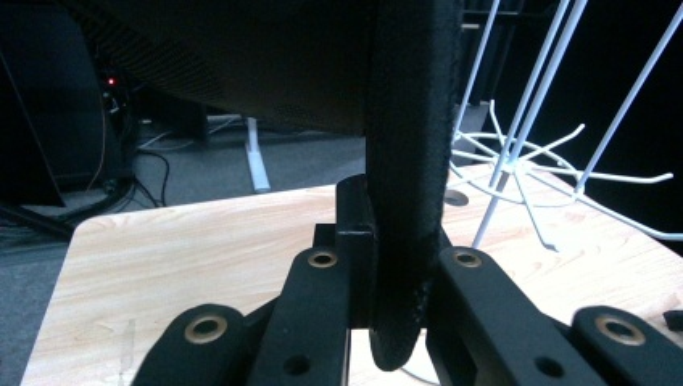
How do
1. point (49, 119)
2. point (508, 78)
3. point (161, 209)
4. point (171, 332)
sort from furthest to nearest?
point (508, 78), point (49, 119), point (161, 209), point (171, 332)

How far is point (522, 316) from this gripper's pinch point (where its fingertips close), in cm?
6.0

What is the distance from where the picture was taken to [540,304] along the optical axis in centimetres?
41.4

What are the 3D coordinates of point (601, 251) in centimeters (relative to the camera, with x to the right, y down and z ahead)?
(37.7, 8.5, 50.2)

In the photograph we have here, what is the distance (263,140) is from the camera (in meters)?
2.012

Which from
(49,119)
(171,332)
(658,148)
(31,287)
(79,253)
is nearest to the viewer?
(171,332)

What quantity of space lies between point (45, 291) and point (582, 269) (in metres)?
1.360

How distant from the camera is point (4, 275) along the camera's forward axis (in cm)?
108.3

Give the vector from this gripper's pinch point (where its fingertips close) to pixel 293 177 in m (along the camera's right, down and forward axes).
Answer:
(-0.242, -0.084, 1.598)

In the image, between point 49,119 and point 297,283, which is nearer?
point 297,283

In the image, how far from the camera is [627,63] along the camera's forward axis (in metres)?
0.973

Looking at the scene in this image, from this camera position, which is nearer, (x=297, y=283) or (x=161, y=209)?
(x=297, y=283)

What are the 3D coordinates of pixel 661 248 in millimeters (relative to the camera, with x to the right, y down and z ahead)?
(479, 83, 520)

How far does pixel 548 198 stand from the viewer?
0.607 meters

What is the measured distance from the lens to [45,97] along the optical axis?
1210 mm

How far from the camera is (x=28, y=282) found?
3.507 feet

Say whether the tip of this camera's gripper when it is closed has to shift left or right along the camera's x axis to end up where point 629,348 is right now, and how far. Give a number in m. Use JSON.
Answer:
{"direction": "right", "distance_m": 0.035}

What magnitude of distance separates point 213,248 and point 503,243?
1.306 ft

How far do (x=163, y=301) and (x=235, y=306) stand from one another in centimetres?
7.8

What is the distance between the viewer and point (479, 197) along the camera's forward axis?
59.6cm

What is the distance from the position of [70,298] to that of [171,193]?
4.031ft

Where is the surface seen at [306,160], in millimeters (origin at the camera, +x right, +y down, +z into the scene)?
(-186, -179, 1872)

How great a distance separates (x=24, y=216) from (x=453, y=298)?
4.805 ft

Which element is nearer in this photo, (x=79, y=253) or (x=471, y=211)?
(x=79, y=253)

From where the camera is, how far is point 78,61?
3.898ft

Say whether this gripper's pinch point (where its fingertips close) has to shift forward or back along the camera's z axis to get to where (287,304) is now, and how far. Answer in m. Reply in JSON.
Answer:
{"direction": "back", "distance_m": 0.052}

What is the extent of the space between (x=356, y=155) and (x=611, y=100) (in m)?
1.189
